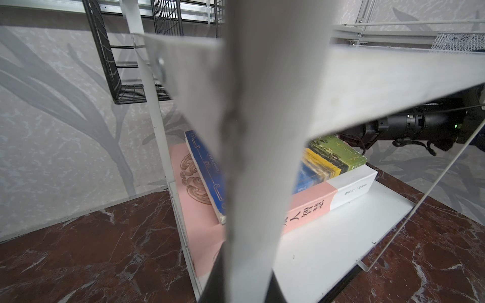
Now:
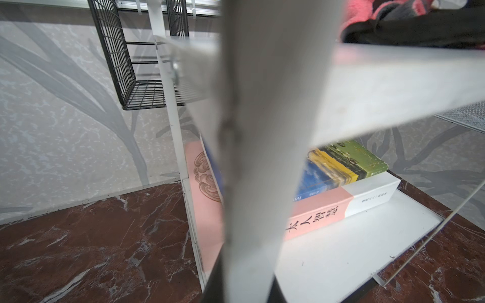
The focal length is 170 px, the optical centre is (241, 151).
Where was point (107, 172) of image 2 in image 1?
[89, 185]
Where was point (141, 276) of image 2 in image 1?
[136, 290]
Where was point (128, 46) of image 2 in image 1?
[112, 50]
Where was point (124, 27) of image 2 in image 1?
[107, 31]
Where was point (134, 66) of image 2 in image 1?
[119, 70]
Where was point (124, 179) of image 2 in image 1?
[108, 191]
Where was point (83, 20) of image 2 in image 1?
[62, 23]
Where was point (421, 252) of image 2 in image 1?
[402, 232]
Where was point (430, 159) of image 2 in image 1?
[400, 149]
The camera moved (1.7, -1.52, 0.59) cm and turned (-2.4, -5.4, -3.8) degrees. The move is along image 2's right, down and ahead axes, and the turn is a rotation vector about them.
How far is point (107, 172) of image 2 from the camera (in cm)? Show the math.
Same point in image 1: (89, 185)
Lens distortion: small
With the camera's turn undone = (89, 185) rotated by (2.4, 5.4, 3.8) degrees = (115, 167)
Shift in x = 115 - 107 = 8 px, too small to triangulate
Depth: about 43.6 cm
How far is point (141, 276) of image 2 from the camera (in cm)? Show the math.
Same point in image 1: (136, 290)
Lens distortion: small, but non-square pixels can throw off triangulation
Depth: about 30.8 cm
